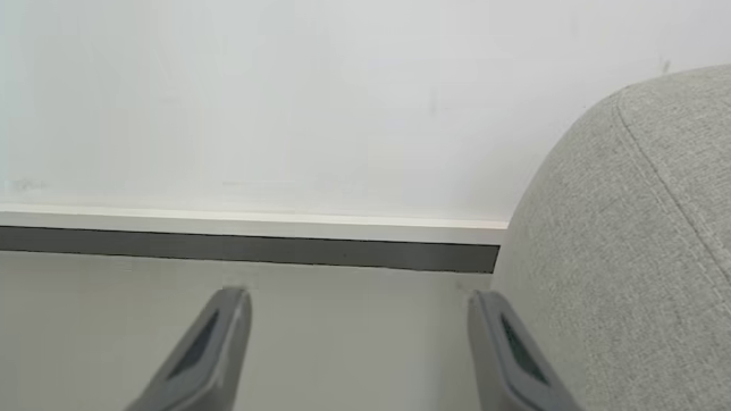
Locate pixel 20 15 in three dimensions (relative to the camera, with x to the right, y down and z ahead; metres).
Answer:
(-0.328, -0.180, 0.542)

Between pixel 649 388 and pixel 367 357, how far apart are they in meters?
0.403

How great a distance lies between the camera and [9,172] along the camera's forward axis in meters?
0.641

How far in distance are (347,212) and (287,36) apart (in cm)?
19.6

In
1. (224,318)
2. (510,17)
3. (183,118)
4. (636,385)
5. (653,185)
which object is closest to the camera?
(224,318)

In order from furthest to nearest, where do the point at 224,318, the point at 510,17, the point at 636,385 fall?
the point at 510,17 > the point at 636,385 > the point at 224,318

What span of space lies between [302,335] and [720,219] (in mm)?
451

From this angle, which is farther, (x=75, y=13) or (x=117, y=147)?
(x=117, y=147)

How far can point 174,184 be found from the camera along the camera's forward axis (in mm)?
629

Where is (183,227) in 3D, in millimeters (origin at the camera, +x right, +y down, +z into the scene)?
(-213, 26, 646)

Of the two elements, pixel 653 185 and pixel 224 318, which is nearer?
pixel 224 318

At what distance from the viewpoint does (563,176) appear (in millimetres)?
285

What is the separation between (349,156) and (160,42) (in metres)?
0.209

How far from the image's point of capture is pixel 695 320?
16.9cm

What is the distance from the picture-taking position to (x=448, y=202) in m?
0.610

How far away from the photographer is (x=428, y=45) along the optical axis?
1.719ft

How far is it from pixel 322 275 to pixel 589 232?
0.448 meters

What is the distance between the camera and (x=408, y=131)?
1.870ft

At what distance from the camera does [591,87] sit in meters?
0.528

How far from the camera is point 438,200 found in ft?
2.000

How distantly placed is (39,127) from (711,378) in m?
0.654

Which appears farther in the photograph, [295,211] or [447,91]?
[295,211]

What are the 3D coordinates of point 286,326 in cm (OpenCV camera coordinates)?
(-8.6, 13.0, 58.8)
